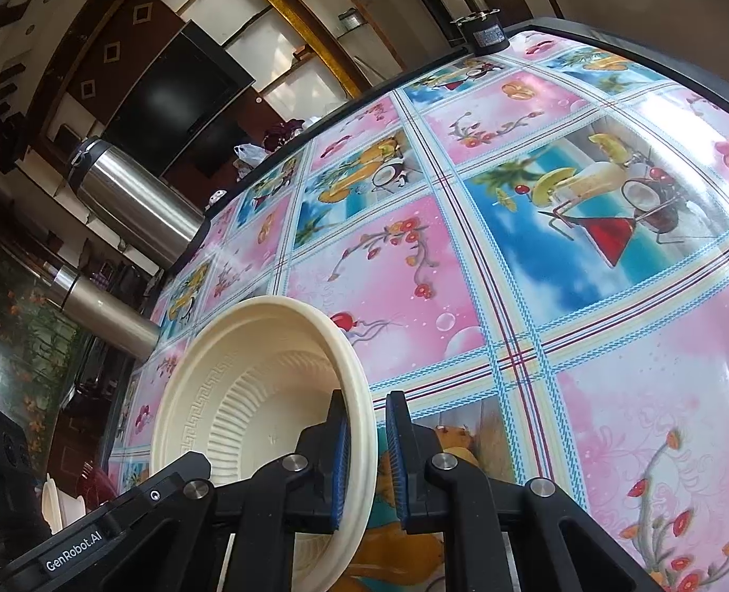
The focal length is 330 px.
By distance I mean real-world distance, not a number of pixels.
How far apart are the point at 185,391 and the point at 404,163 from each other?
9.34 inches

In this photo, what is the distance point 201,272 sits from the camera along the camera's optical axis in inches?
16.72

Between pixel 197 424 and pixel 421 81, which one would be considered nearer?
pixel 197 424

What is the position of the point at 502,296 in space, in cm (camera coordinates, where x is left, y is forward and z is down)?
(-6.4, 14.1, 0.0)

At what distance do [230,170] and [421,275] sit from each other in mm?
2604

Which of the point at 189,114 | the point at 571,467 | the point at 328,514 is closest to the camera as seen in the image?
the point at 328,514

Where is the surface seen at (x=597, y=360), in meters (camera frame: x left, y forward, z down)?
(-0.090, 0.100, 0.024)

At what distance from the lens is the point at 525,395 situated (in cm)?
11.0

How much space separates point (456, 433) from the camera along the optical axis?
0.118 meters

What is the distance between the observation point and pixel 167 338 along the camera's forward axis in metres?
0.376

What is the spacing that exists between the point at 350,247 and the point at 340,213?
53 millimetres

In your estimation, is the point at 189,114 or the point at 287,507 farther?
the point at 189,114

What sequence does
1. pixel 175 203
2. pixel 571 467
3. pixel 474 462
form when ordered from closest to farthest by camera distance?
pixel 571 467, pixel 474 462, pixel 175 203

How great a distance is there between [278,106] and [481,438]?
2.485 metres

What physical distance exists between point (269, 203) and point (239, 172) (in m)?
2.211

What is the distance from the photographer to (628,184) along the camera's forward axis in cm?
12.5

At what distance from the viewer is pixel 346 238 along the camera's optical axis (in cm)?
24.1

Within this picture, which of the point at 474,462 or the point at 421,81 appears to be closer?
the point at 474,462

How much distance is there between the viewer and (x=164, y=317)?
1.428ft

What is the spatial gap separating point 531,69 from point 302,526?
15.67 inches

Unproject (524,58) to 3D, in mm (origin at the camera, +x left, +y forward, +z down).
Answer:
(-187, 270, -285)

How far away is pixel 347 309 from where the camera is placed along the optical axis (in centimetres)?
19.5

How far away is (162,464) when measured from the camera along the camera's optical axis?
0.450 feet
